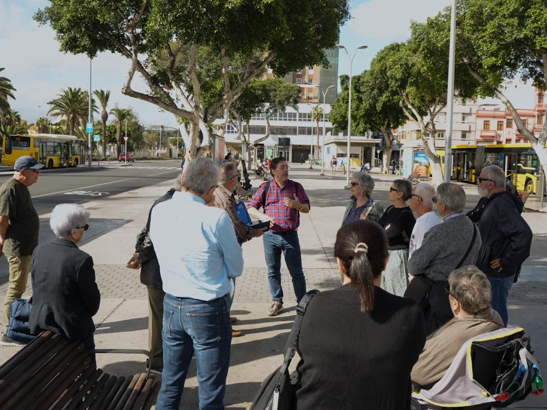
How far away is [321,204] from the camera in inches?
749

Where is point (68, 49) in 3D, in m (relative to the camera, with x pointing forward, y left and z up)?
(16.72, 6.32, 4.80)

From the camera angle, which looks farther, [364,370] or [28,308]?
[28,308]

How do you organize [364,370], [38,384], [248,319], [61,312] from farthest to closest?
[248,319], [61,312], [38,384], [364,370]

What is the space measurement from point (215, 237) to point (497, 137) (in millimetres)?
80830

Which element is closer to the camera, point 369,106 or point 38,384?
point 38,384

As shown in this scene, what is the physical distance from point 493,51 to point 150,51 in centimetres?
1118

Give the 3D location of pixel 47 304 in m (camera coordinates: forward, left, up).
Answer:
(3.32, 1.38, -0.61)

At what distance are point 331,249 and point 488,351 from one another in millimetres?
7362

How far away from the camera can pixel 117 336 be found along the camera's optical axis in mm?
5225

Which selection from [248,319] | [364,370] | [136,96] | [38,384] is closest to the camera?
[364,370]

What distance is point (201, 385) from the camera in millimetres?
3079

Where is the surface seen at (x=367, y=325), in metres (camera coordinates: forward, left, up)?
(2.07, -0.36, -0.46)

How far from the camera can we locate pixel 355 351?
2.07 metres

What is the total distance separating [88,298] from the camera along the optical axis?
133 inches

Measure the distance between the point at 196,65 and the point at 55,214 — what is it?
28549 millimetres

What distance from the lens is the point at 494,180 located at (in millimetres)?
4729

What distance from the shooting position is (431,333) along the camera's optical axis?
3590 mm

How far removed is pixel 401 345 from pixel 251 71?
18.7m

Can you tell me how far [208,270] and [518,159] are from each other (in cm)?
2938

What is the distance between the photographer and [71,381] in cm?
306

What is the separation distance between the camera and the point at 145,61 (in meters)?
22.6
